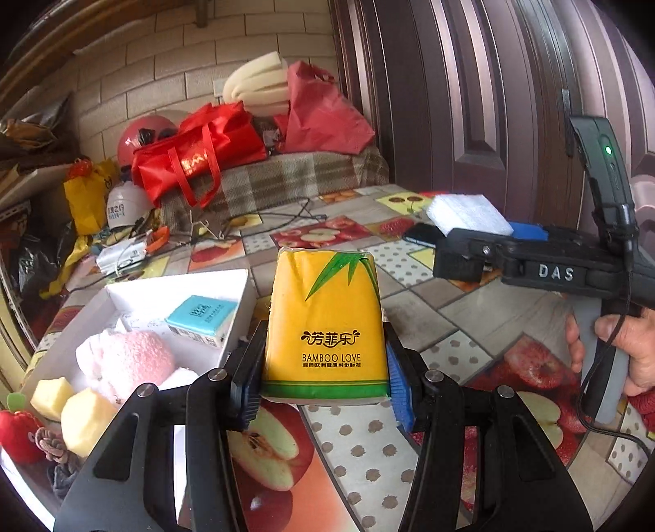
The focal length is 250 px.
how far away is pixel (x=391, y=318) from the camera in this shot approximately 240 mm
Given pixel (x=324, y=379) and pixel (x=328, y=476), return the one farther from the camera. pixel (x=328, y=476)
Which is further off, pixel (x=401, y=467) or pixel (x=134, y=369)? pixel (x=134, y=369)
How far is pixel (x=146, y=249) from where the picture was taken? approximately 449 mm
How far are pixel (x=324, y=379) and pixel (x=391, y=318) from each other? approximately 168 mm
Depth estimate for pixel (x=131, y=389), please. approximately 132 mm
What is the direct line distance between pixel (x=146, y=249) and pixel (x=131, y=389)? approximately 419 mm
